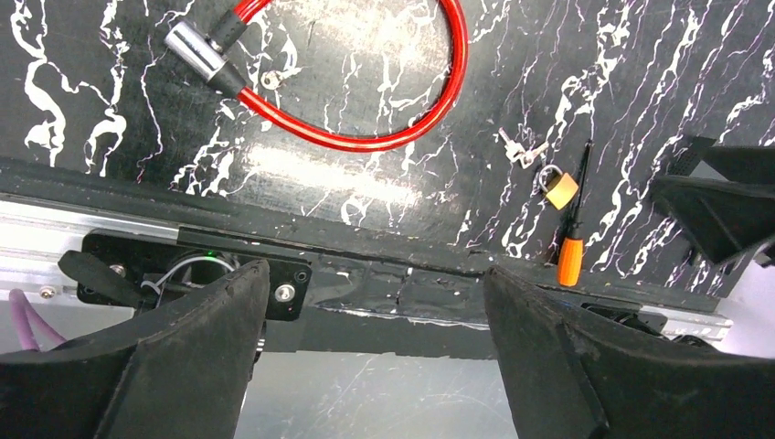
To drop the orange-handled screwdriver seen at (571,251) out of the shot soonest, which way should the camera pan, left or right?
=> left
Laying a cloth over one half of the frame, right or left, which half leaves the brass padlock seen at (560,189) uncovered?
=> left
For someone looking through this camera's viewfinder, is the brass padlock seen at (560,189) on their right or left?
=> right
